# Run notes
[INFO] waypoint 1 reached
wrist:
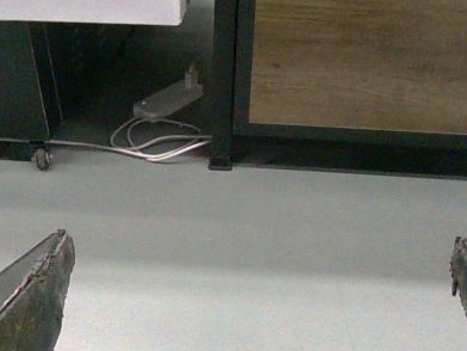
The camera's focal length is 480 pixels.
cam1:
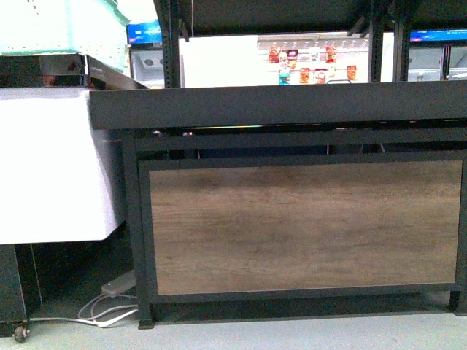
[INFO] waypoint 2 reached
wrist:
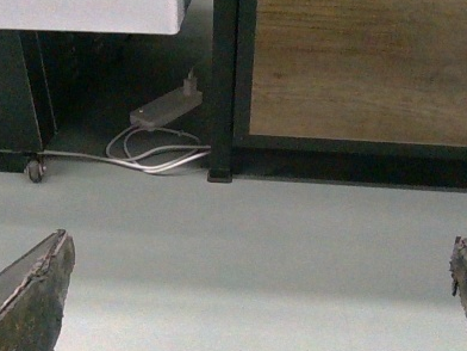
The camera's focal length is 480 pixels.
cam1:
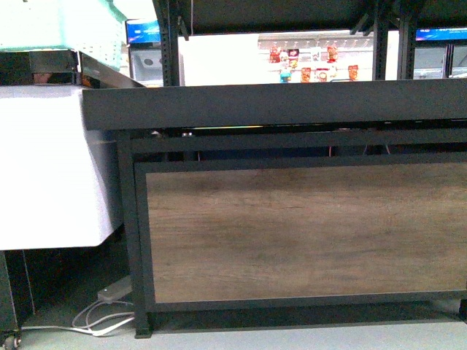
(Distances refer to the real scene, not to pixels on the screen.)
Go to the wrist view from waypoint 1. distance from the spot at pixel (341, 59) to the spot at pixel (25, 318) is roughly 33.7 inches
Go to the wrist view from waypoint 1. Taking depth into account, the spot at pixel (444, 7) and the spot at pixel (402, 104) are 7.4 inches apart.
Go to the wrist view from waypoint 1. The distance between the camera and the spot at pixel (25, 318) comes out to 3.1 inches.
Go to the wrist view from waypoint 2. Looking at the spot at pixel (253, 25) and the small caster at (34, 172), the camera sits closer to the spot at pixel (253, 25).
